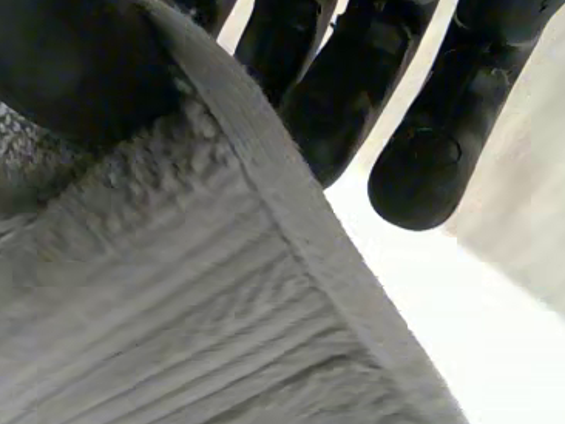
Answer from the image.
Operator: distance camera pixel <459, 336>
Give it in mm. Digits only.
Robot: 450
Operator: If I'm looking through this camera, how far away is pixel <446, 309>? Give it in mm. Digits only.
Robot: 484
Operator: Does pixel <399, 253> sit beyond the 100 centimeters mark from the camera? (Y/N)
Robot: N
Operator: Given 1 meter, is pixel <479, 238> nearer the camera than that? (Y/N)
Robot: Y
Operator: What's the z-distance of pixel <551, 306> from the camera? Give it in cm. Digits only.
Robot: 58.8
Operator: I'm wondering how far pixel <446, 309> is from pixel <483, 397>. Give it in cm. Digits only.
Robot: 10.1
